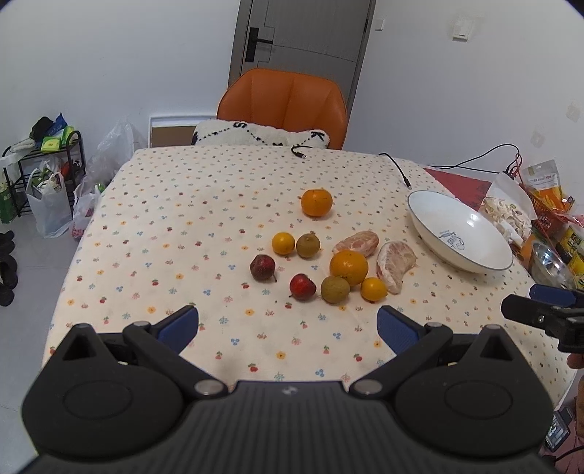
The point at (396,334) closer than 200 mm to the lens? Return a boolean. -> True
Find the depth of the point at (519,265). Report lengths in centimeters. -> 37.1 cm.
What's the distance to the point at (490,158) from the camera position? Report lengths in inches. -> 33.2 in.
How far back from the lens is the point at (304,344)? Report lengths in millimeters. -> 219 mm.
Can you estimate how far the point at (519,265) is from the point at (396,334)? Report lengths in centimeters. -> 46.1 cm.
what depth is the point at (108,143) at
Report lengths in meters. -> 1.202 m.
